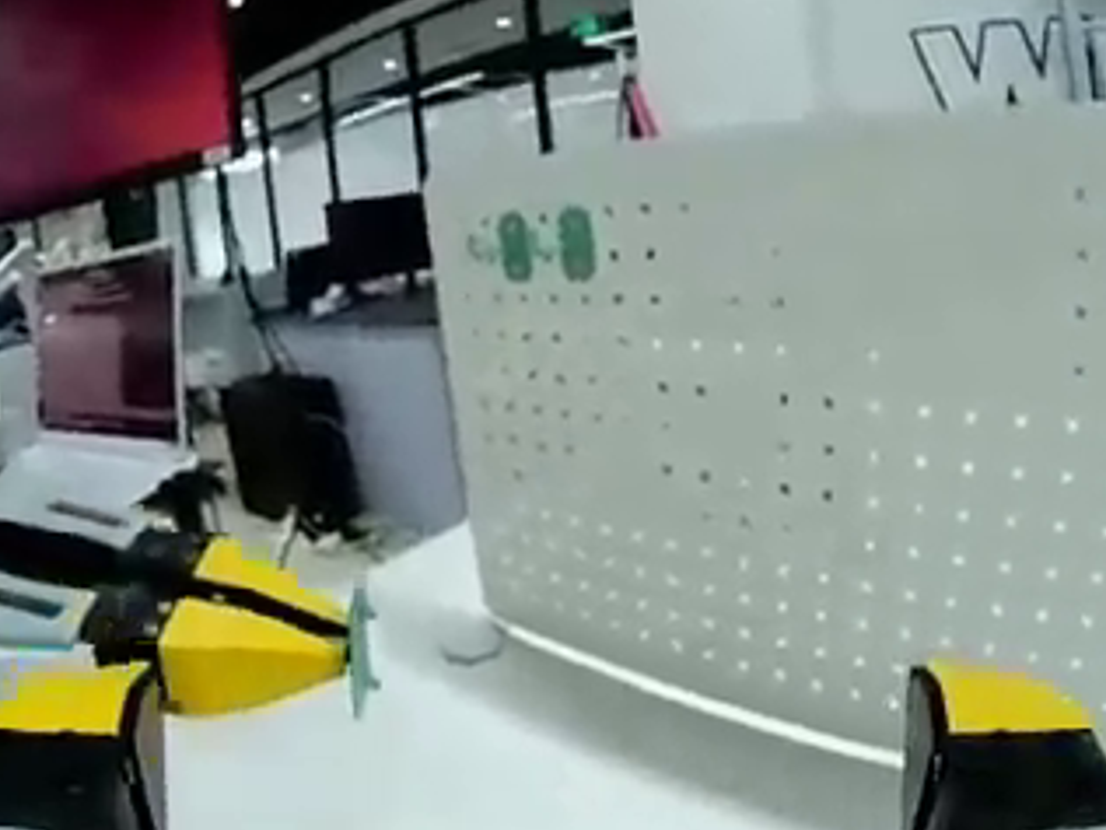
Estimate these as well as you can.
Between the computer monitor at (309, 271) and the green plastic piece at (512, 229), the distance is 103.9 inches.
